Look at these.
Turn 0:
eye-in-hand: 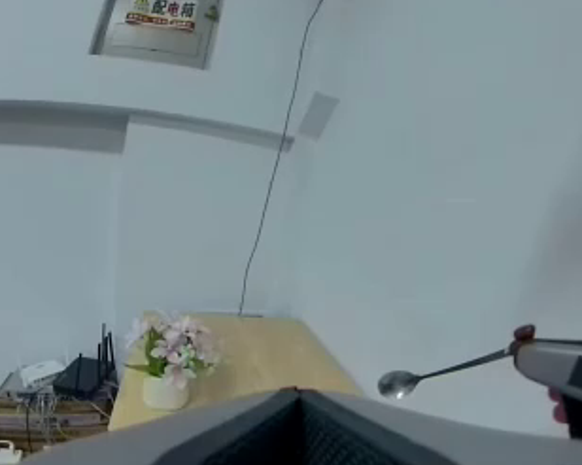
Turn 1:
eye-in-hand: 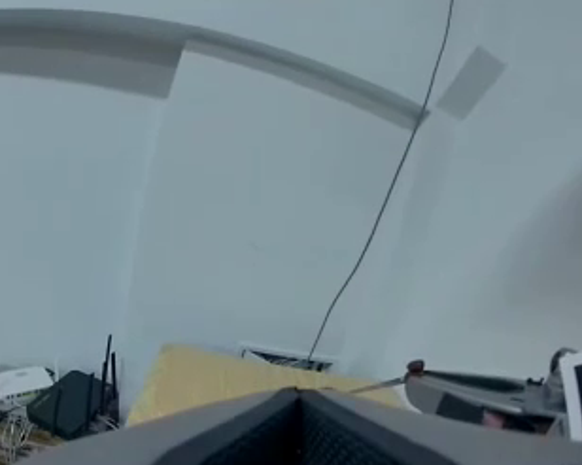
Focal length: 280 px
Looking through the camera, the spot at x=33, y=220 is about 72 cm away.
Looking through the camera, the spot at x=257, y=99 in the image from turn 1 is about 68 cm away.
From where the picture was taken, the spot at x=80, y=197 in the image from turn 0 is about 104 cm away.
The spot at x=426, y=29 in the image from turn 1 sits 66 cm from the camera.
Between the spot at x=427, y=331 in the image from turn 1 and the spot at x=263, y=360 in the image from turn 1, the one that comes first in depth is the spot at x=427, y=331 in the image from turn 1.
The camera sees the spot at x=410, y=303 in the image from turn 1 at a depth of 75 cm.
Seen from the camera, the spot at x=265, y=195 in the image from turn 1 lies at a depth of 73 cm.
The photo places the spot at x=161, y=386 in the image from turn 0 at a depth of 51 cm.
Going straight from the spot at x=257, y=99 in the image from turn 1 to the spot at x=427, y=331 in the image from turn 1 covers 73 cm.
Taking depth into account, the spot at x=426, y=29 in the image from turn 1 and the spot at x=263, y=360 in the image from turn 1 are 106 cm apart.
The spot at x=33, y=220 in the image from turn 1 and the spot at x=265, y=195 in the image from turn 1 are 74 cm apart.
